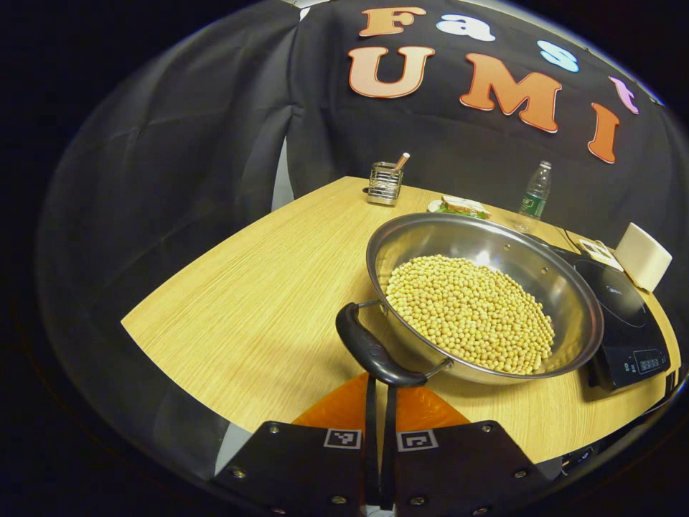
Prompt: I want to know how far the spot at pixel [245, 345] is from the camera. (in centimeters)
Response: 20.0 centimeters

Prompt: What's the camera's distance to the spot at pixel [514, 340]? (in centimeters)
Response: 18.9 centimeters

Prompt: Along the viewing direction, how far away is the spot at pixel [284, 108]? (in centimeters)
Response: 70.8 centimeters

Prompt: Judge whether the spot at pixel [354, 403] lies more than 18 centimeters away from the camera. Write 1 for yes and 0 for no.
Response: 0

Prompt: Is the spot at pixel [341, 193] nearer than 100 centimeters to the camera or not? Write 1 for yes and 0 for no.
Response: 1

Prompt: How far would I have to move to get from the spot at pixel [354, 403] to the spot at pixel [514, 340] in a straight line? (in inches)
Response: 8.1 inches

